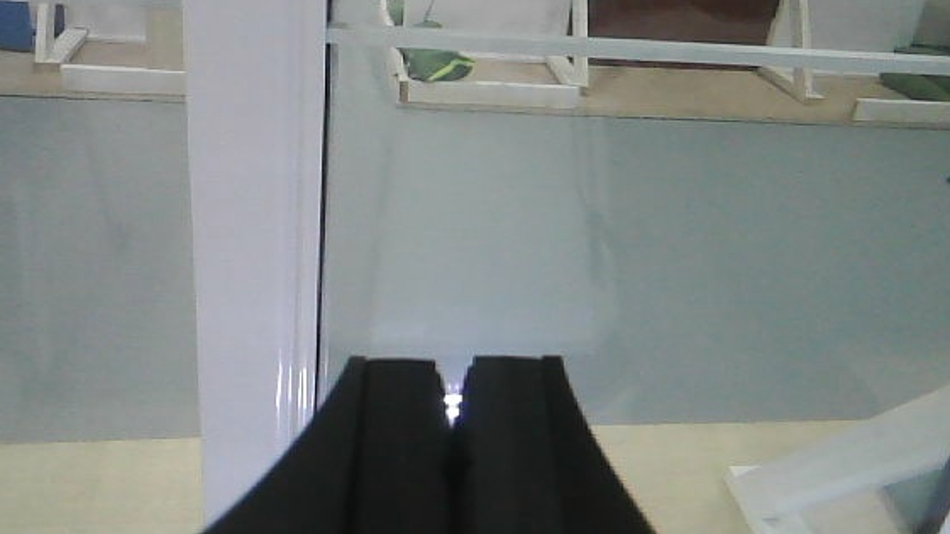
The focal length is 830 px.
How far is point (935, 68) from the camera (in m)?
0.56
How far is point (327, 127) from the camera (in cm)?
52.1
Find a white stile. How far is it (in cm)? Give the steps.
Location: (256, 170)
Edges: (190, 176), (320, 176)
Span in pixels = 320 - 190 = 130 px
True span ≈ 7.8 cm
Distance = focal length · true span / span in pixels = 830 · 7.8 / 130 = 49.8 cm
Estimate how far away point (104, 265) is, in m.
0.55
